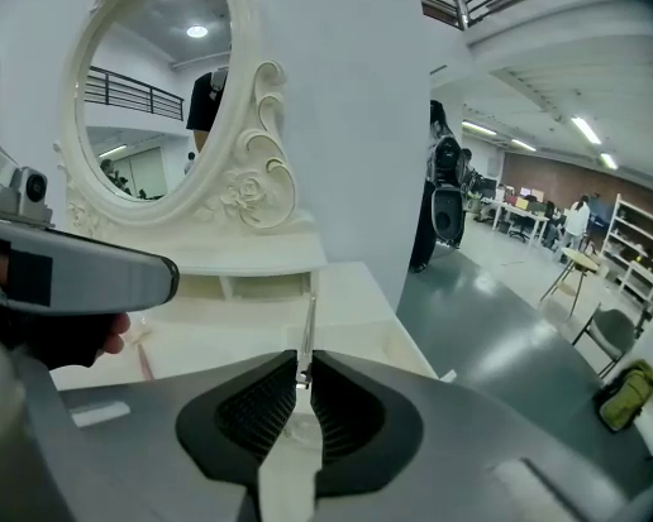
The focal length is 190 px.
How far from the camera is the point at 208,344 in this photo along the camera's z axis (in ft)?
0.78

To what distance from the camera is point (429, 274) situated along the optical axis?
1.97 metres

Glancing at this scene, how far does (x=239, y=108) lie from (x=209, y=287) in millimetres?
345

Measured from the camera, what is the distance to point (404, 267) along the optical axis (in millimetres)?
540

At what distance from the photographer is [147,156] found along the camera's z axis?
10.097ft

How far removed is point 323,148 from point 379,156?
12.5cm

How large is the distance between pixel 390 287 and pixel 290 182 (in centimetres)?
41.1

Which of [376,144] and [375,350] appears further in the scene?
[376,144]

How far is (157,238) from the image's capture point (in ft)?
1.10

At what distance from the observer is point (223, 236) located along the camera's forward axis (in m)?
0.36

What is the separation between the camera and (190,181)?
0.29 meters

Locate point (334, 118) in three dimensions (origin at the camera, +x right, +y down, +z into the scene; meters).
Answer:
(0.022, -0.289, 0.337)

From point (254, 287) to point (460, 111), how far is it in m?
4.48

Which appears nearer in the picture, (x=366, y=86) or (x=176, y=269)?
(x=176, y=269)

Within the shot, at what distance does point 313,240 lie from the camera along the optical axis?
35.5cm

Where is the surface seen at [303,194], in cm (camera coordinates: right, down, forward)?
(-4.9, -14.3, 39.3)

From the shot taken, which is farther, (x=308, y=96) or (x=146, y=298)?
(x=308, y=96)

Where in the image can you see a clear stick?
(309, 334)
